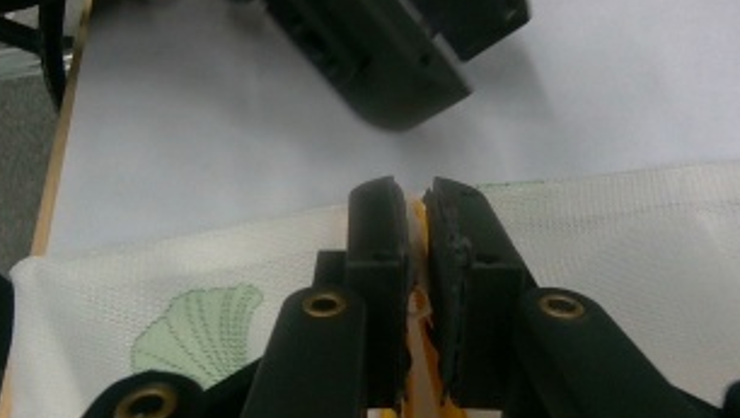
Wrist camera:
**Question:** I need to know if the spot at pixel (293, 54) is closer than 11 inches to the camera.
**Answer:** Yep

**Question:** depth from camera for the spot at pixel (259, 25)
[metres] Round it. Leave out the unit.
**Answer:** 0.19

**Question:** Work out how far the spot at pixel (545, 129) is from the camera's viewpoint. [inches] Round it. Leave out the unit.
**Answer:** 6

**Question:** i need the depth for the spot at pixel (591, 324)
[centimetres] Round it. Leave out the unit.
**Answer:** 7

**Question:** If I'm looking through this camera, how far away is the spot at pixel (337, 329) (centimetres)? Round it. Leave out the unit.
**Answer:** 7

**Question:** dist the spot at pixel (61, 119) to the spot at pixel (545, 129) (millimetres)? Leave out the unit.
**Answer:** 158

